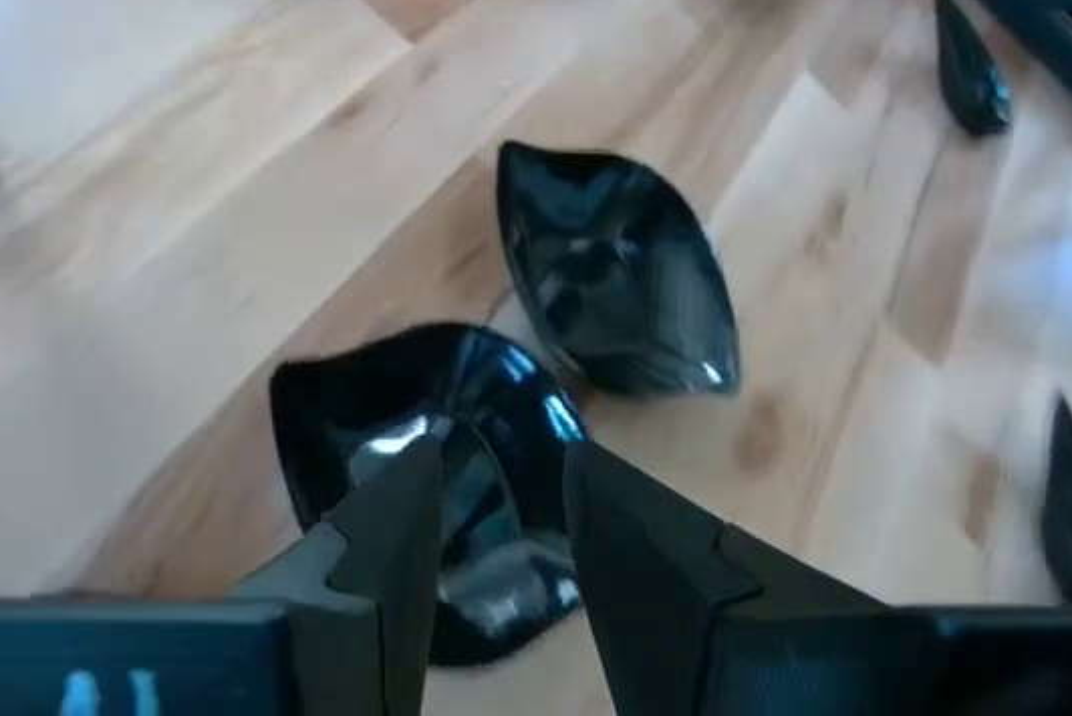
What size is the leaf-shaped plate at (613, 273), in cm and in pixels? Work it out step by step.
Actual size ~ 8.6 cm
Opposite edges: (615, 153), (621, 393)
Apparent size = sqrt((621 - 615)**2 + (393 - 153)**2) = 240 px
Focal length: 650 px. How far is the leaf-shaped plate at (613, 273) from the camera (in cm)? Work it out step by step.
Depth = focal length * actual size / apparent size = 650 * 8.6 / 240 = 23.3 cm
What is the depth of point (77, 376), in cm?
16.8
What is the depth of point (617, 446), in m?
0.222
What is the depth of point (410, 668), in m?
0.077
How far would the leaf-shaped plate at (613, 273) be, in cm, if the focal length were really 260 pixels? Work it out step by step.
Depth = focal length * actual size / apparent size = 260 * 8.6 / 240 = 9.3 cm
